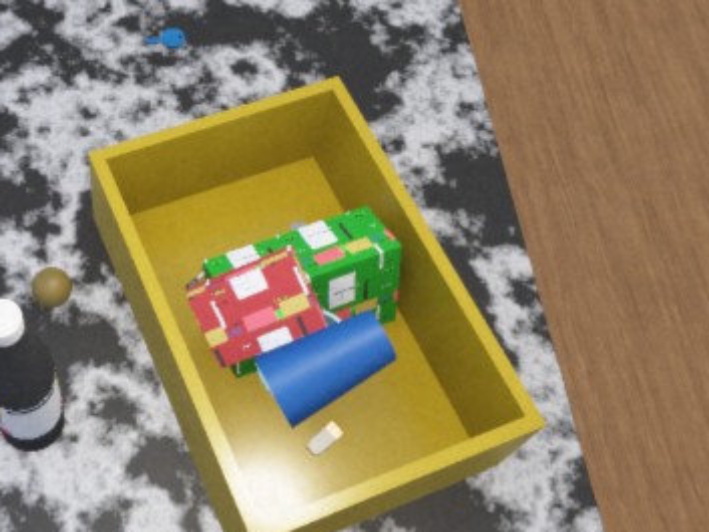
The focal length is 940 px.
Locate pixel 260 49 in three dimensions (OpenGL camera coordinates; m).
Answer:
(-0.109, 0.252, -1.089)

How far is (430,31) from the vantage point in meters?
1.148

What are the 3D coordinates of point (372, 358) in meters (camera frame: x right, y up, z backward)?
(0.013, -0.074, -0.778)

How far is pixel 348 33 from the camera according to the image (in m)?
1.124

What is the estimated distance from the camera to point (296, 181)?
101.0cm

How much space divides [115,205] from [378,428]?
1.052ft

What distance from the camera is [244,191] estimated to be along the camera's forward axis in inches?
39.02

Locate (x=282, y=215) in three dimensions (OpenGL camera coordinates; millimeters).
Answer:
(-76, 53, -987)

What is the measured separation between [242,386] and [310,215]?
20.5 centimetres

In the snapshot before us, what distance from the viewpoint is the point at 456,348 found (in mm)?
876

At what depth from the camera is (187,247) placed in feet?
3.107

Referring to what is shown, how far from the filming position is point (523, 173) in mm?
2198

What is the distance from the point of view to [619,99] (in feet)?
7.715

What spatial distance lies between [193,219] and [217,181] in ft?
0.160

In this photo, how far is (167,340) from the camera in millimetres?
772

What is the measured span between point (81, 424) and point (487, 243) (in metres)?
0.457
